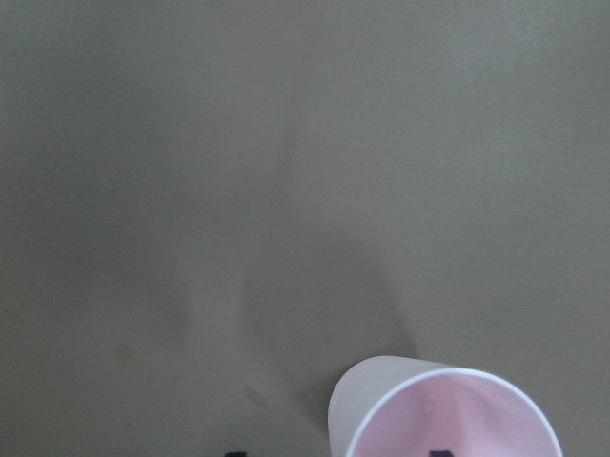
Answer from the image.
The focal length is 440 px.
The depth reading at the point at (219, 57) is 23.2 cm.
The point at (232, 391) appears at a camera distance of 21.5 cm.
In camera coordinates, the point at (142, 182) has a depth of 22.1 cm.
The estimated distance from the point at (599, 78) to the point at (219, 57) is 21.9 cm.
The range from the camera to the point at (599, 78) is 25.8 cm.
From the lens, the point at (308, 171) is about 23.1 cm away.
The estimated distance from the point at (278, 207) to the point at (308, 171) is 2.4 cm.
